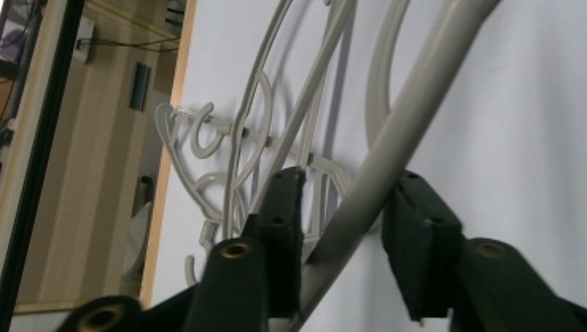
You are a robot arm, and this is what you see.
Let me check the distance from the spot at pixel (x=48, y=169) to the spot at pixel (x=436, y=53). In centimetres, please. Round it. Number only.
=> 151
How far away from the viewer does the spot at pixel (x=48, y=169) sit? In centimetres, please. Round it. Number only.
=> 128
Which is at less depth: the spot at pixel (x=355, y=164) or the spot at pixel (x=72, y=145)?
=> spot at pixel (x=355, y=164)
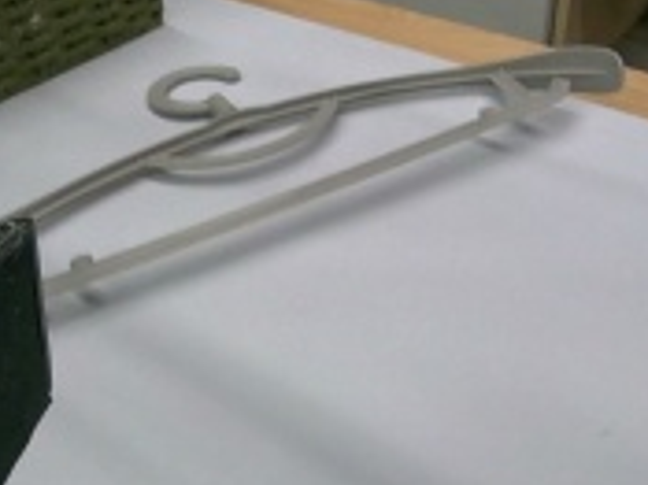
Let me check the distance from the spot at pixel (x=398, y=135) to the spot at pixel (x=90, y=335). In centimetres, please. Round it. Number only.
=> 21
How far away from the viewer does the spot at pixel (x=398, y=135) sit? In centimetres, please. Round it. Number only.
=> 45
Which is at less depth: the spot at pixel (x=635, y=20) or the spot at pixel (x=342, y=79)?
=> spot at pixel (x=342, y=79)
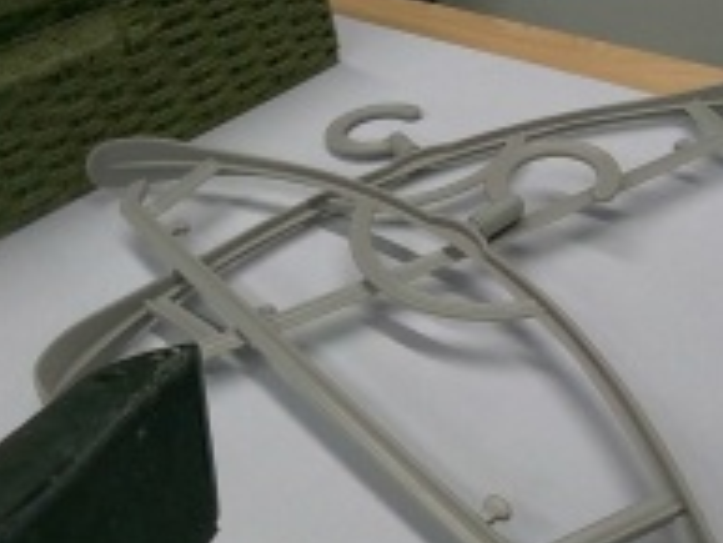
Let me check the distance from the spot at pixel (x=646, y=226) to the spot at pixel (x=545, y=39). In centimetres, please. Round it. Number only.
=> 28
How far away from the viewer does the spot at pixel (x=380, y=121) sit? In centimetres, please. Round it. Number only.
=> 52
Which is at less depth: the spot at pixel (x=646, y=226) or the spot at pixel (x=114, y=533)?
=> spot at pixel (x=114, y=533)
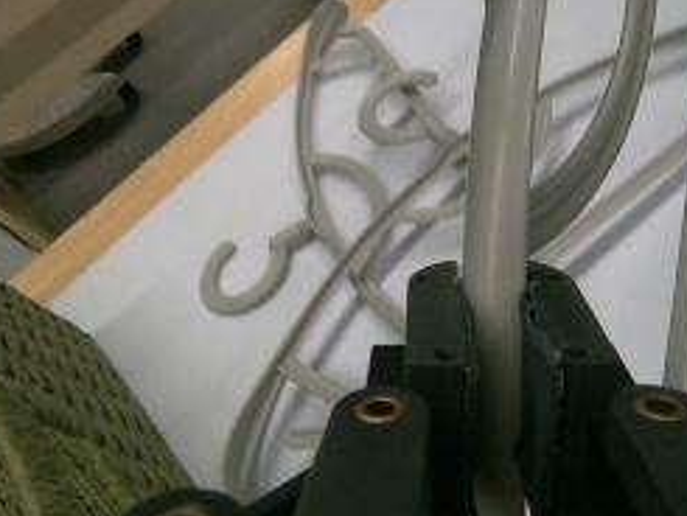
Let me check the distance from the spot at pixel (x=551, y=323) to the spot at pixel (x=562, y=150). In centimetres, please. Round it. Number only.
=> 30
How far away from the viewer does the spot at pixel (x=551, y=436) sit? In centimetres, please. Round it. Number only.
=> 8
Which is at less depth: the spot at pixel (x=450, y=121) or the spot at pixel (x=646, y=197)?
=> spot at pixel (x=646, y=197)
